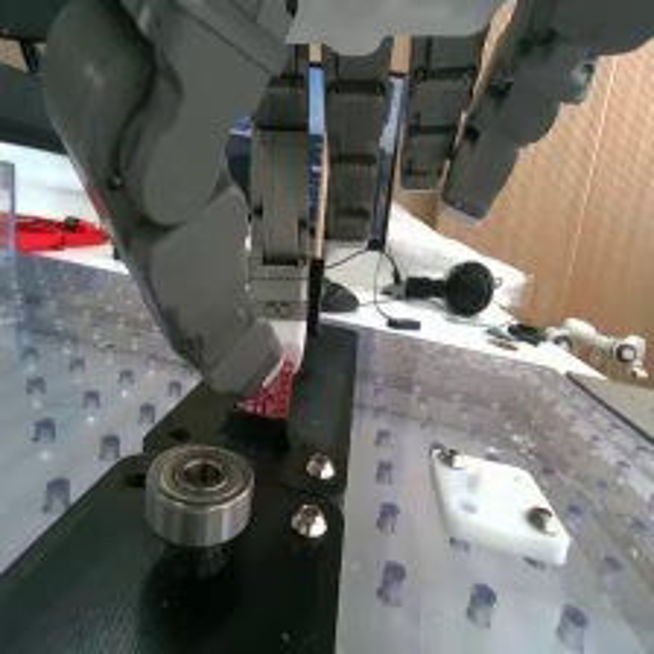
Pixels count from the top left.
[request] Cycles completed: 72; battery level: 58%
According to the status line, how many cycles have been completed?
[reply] The status line says 72 cycles have been completed.
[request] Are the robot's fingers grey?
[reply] Yes, they are
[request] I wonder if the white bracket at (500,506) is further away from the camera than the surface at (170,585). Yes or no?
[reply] yes
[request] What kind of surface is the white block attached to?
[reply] A clear plastic board with holes
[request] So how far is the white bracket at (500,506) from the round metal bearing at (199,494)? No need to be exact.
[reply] 100 millimeters
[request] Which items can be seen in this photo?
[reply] Robot fingers, a metal bearing, black plates, screws, a white block, headphones
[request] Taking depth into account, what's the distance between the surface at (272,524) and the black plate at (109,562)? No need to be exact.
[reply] 39 millimeters
